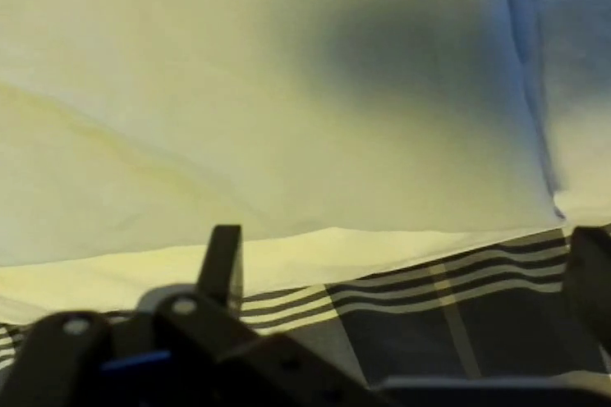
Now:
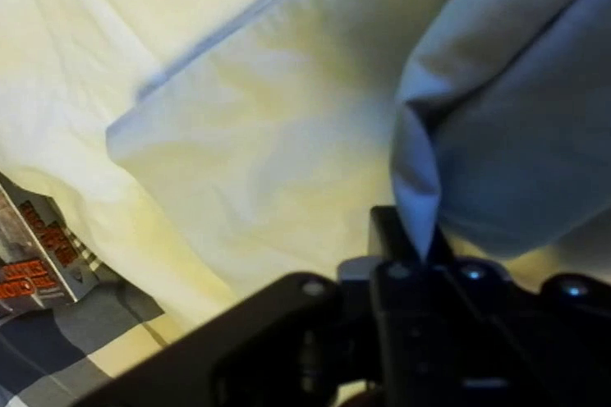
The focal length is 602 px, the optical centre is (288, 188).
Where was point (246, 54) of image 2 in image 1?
out of view
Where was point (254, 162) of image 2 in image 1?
out of view
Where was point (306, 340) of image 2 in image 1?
on the gripper
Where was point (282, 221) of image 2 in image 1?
out of view
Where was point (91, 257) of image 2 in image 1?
out of view
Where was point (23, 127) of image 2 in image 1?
out of view
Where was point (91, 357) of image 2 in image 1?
out of view
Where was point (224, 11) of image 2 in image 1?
out of view
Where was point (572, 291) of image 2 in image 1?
on the gripper
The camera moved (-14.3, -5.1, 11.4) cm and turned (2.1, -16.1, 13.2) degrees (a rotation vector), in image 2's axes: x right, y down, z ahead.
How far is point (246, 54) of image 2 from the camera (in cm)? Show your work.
Match in image 1: out of view, so can't triangulate
Depth by eye ≈ 21.7 cm
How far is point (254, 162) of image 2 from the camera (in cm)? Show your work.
Match in image 1: out of view, so can't triangulate
Depth by eye ≈ 23.6 cm
